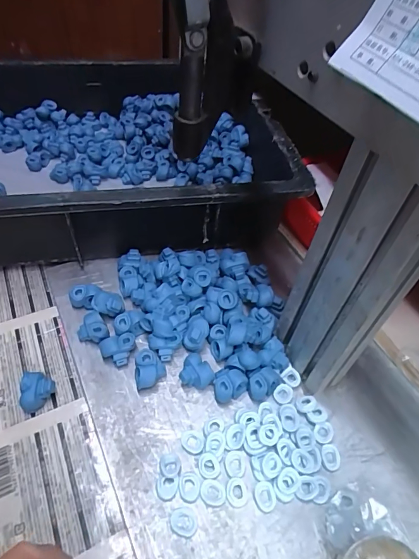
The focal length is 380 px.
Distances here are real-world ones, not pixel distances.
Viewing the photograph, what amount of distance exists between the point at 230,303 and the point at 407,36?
0.789 ft

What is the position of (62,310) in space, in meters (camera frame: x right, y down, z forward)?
(-0.134, 0.028, 0.358)

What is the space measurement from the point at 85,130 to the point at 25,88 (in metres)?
0.106

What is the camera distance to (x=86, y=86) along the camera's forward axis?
520mm

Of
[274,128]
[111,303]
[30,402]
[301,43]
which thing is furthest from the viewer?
[274,128]

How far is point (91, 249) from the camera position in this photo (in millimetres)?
382

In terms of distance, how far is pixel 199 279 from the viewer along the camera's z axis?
34.8cm

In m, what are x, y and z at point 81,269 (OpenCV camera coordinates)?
(-0.127, -0.011, 0.383)

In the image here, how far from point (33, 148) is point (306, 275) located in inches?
16.20

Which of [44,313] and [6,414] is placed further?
[44,313]

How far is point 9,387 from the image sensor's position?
31.9 centimetres

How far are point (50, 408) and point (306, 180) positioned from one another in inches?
11.40

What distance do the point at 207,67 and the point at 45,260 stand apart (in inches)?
9.64

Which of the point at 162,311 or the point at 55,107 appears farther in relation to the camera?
the point at 55,107

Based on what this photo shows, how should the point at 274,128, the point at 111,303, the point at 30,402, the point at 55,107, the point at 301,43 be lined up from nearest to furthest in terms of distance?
the point at 301,43, the point at 30,402, the point at 111,303, the point at 274,128, the point at 55,107

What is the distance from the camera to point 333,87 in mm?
182

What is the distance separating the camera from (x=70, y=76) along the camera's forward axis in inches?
19.96

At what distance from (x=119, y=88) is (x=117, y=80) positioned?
0.036 feet

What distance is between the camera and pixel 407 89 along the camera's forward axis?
138 millimetres

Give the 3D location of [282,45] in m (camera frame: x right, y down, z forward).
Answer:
(0.042, -0.133, 0.203)

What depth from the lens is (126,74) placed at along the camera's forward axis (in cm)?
50.3

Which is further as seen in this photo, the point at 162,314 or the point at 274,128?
the point at 274,128

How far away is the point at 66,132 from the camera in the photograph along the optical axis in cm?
51.0
